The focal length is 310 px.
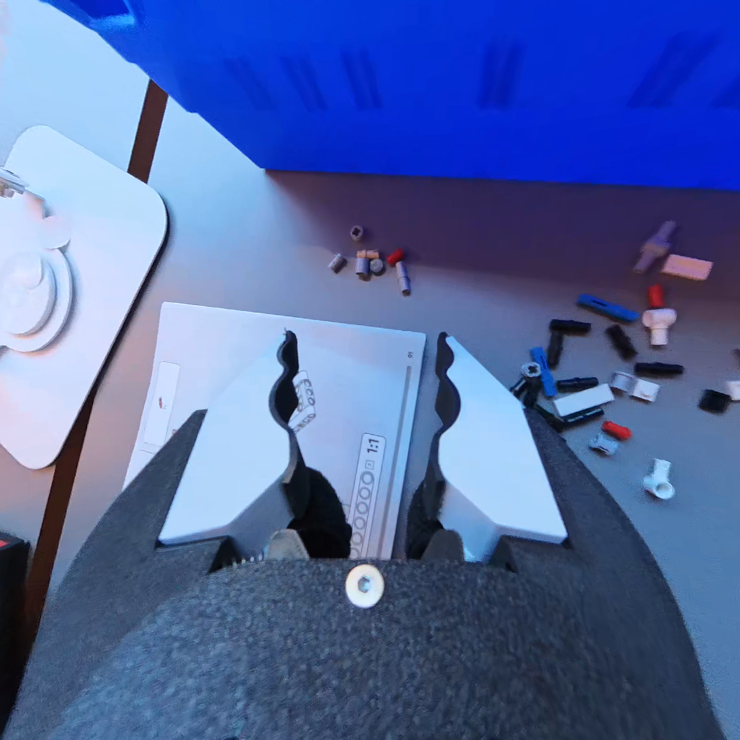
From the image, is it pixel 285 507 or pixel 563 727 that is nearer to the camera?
pixel 563 727

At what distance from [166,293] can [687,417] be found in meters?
0.30

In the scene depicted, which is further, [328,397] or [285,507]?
[328,397]

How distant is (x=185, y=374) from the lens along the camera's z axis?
0.20m

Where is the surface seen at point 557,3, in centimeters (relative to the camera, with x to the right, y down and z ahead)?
(4.5, -8.8, 7.4)

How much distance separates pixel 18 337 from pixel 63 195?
0.361 feet

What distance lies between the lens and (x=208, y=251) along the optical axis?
0.20m

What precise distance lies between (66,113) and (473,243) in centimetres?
31.8

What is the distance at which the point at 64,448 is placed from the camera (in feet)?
0.75

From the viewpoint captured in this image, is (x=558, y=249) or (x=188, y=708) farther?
(x=558, y=249)

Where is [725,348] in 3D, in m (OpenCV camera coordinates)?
(0.156, -0.009, 0.136)

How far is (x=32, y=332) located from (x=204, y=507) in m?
0.27

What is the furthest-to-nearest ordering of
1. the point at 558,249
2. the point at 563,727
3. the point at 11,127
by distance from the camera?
the point at 11,127 → the point at 558,249 → the point at 563,727

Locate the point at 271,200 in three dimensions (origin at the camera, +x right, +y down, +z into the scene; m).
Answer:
(-0.061, -0.105, 0.192)

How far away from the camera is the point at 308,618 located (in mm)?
46

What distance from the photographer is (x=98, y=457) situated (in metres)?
0.22

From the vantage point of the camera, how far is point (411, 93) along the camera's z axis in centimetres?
11.1

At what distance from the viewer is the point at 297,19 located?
3.49 inches

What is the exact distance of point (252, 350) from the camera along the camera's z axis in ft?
0.63

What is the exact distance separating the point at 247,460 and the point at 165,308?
0.18m

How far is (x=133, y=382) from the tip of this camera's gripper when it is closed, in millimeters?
176

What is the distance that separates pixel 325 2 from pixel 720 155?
0.486 feet

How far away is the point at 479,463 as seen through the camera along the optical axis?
0.247ft

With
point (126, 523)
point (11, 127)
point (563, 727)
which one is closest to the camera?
point (563, 727)

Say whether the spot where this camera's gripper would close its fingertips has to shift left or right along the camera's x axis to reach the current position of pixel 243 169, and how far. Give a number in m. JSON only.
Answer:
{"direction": "left", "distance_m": 0.081}

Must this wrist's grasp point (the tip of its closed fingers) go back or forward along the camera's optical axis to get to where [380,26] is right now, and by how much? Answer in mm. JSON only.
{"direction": "back", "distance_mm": 65}

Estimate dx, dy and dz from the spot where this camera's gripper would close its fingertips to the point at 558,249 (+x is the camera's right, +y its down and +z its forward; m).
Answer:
(0.093, -0.045, 0.001)
